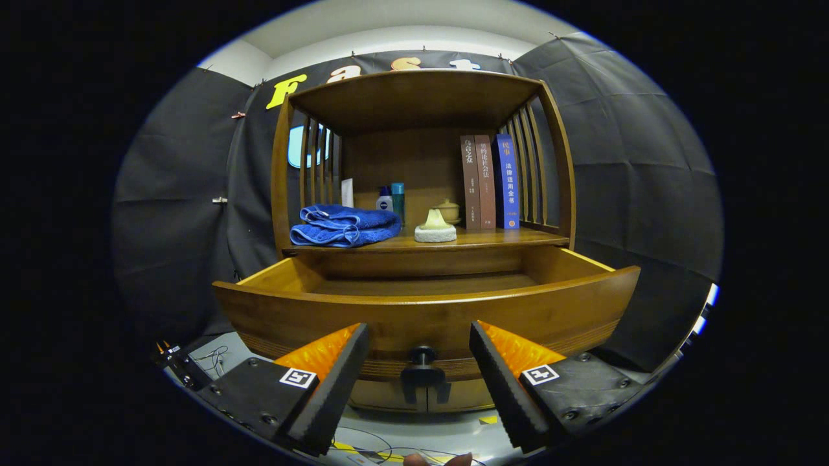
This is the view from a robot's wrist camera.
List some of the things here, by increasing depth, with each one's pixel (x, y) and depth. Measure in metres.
blue towel: [328, 225]; 0.350 m
white scrub brush: [435, 229]; 0.352 m
wooden cabinet: [529, 281]; 0.385 m
blue book: [507, 196]; 0.452 m
brown book: [469, 162]; 0.458 m
brown book: [487, 188]; 0.466 m
teal bottle: [397, 189]; 0.542 m
yellow ceramic pot: [449, 211]; 0.542 m
white tube: [347, 197]; 0.561 m

